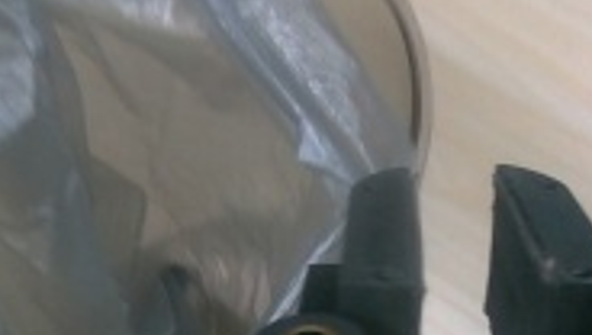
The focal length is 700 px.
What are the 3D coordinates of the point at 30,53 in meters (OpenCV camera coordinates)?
(-0.062, -0.027, 0.175)

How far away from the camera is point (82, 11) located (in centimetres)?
17.3

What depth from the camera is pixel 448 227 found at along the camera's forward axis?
11.80 inches

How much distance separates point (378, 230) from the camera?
0.087 m

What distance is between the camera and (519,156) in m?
0.315

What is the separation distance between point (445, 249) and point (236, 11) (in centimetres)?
17.4

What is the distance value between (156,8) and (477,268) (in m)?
0.179

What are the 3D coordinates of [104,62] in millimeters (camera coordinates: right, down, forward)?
(-45, -25, 176)

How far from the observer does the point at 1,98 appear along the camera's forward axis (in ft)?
0.571

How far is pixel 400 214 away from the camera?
9.1 centimetres

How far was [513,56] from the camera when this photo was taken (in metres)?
0.351

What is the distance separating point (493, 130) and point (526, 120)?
1.7cm

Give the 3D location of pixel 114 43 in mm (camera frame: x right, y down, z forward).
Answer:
(-42, -29, 174)

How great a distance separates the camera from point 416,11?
0.382 metres

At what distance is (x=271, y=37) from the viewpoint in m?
0.150
